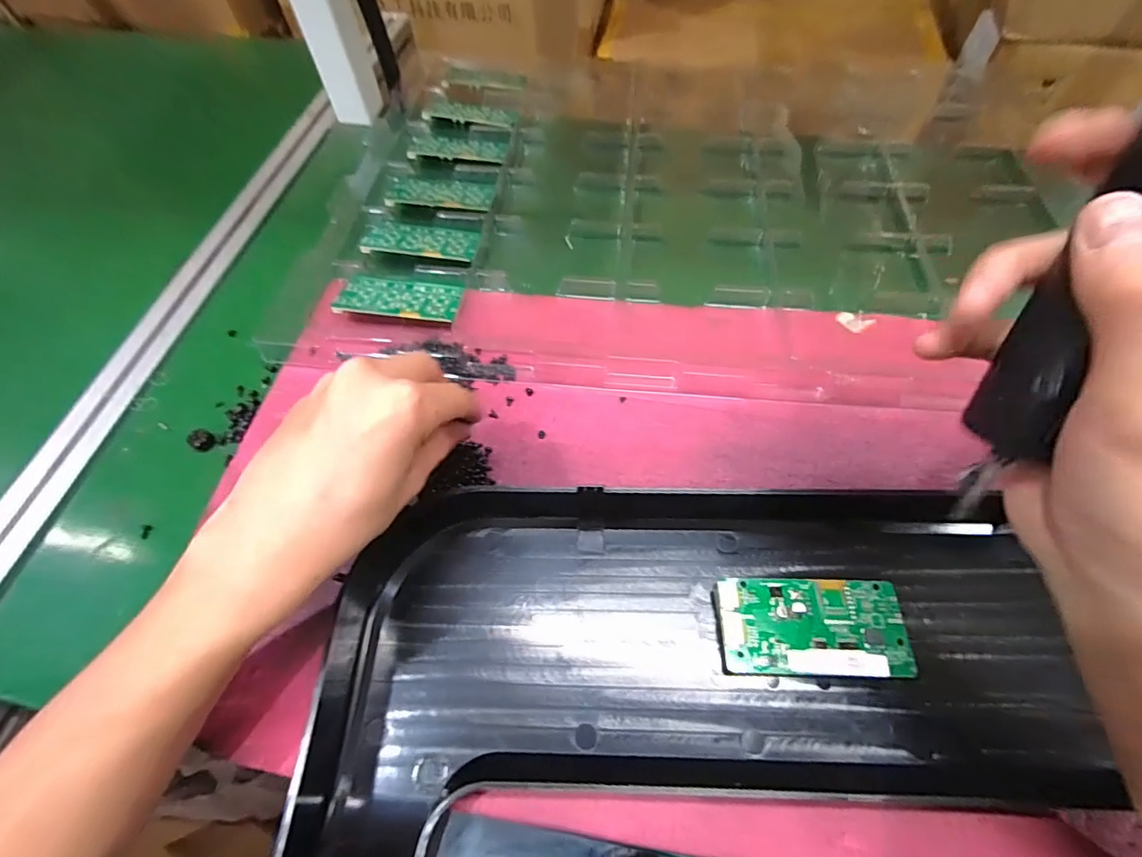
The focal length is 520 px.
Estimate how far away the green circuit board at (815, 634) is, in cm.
27.5
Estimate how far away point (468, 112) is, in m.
0.541
